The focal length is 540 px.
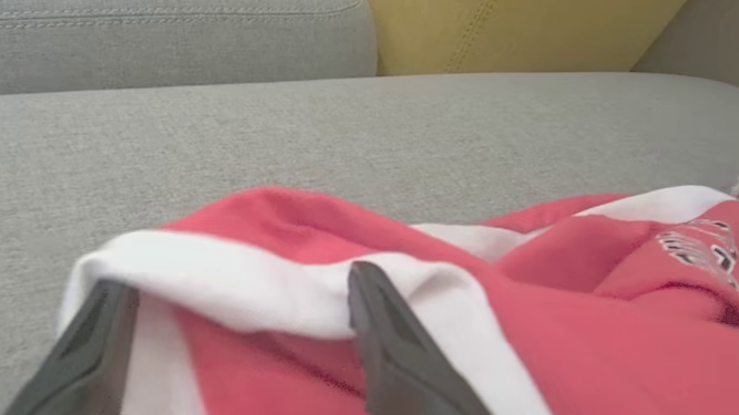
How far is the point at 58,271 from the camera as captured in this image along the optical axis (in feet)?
0.491

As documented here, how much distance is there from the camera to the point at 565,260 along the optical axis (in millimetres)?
178

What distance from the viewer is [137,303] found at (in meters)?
0.092

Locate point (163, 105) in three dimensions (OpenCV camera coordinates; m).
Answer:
(-0.097, -0.049, 0.247)

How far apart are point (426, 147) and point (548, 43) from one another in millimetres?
346

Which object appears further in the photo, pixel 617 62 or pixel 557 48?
pixel 617 62

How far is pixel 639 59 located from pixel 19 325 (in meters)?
0.731

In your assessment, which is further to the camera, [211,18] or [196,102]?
[211,18]

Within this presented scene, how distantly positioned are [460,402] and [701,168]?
1.071ft

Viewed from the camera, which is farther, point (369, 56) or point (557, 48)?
point (557, 48)

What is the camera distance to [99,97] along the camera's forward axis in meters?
0.241

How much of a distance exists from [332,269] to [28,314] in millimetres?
96

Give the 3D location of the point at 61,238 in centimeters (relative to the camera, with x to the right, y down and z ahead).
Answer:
(-9.9, 1.0, 16.0)

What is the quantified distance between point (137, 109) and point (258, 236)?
164 millimetres

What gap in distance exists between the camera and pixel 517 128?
0.320 metres

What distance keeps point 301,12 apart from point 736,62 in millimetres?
475

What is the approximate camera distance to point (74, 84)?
34.2 centimetres

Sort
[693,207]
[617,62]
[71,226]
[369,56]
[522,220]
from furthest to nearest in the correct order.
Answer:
1. [617,62]
2. [369,56]
3. [693,207]
4. [522,220]
5. [71,226]

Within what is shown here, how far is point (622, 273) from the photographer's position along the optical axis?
16.6cm

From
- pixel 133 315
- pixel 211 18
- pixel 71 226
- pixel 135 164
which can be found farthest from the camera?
pixel 211 18

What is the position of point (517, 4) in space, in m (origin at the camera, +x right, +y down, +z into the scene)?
(0.123, -0.174, 0.512)

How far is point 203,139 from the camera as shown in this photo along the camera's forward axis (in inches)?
8.95

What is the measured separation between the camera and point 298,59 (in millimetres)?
455
